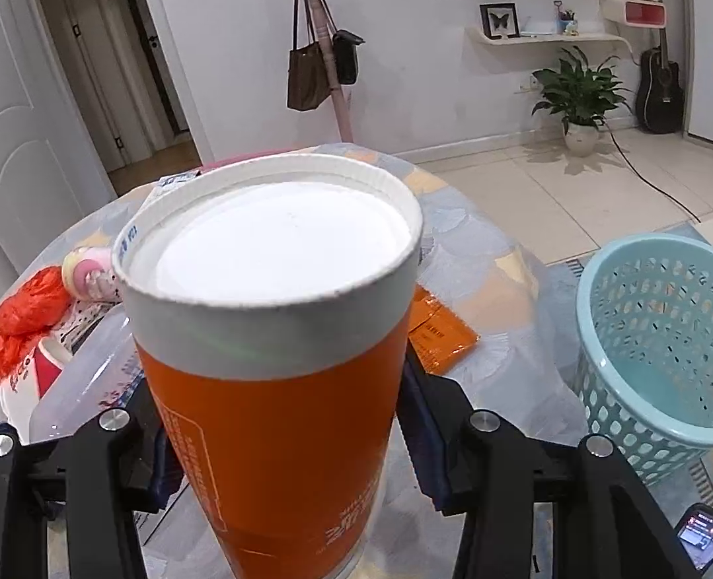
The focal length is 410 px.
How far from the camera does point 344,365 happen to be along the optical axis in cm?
6.4

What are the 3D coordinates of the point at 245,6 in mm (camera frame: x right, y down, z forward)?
(-436, -1182, 1356)

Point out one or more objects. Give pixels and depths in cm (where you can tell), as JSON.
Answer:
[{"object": "tall orange paper cup", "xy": [277, 377], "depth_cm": 6.0}, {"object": "light-blue perforated basket", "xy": [680, 344]}, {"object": "phone", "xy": [703, 535]}]

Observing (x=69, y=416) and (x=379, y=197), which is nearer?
(x=379, y=197)

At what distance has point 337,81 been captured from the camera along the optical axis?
1.42m

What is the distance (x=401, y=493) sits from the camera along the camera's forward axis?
18.0 cm

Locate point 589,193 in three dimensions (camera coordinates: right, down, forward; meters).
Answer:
(1.019, -0.377, 1.520)

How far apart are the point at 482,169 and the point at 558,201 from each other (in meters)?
0.43

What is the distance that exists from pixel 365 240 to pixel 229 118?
6.181ft

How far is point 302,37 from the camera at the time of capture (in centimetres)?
137.0

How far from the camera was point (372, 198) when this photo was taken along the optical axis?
81 mm

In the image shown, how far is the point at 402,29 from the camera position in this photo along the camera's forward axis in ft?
4.94

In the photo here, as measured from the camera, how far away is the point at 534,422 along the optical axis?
0.20 meters

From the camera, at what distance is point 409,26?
4.915 feet

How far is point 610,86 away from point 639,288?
1.64m

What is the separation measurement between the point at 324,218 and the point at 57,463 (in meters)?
0.08

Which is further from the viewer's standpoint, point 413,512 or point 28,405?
point 28,405

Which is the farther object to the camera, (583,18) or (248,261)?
(583,18)
